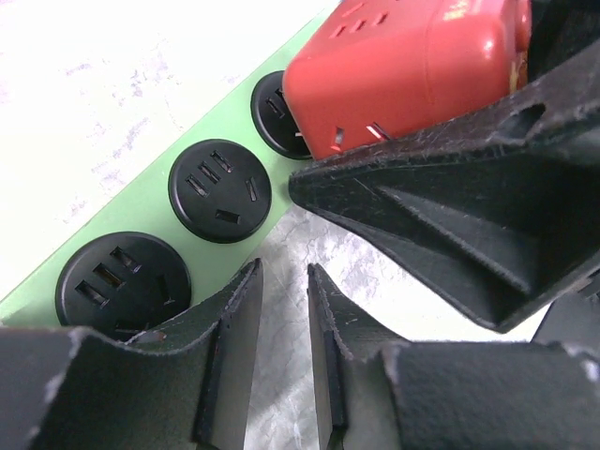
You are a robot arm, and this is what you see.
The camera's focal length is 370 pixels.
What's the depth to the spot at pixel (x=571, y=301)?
About 30 centimetres.
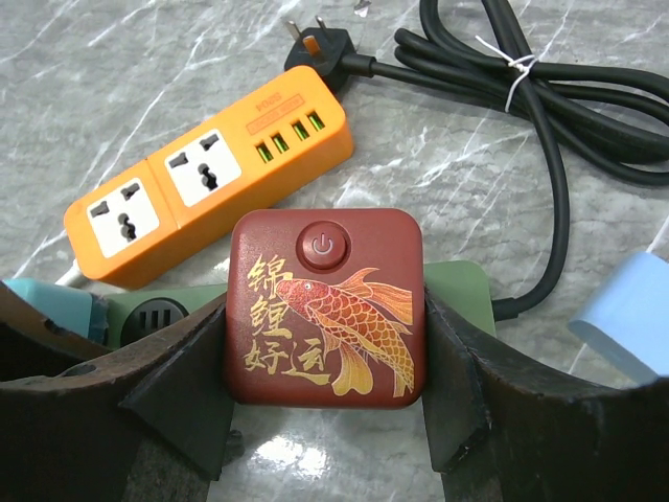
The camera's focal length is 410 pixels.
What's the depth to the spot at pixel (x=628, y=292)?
About 17 centimetres.
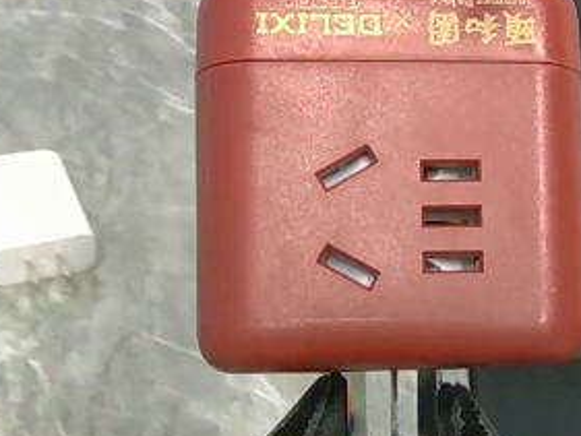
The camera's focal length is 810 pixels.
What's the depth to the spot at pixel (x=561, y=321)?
About 10 centimetres.
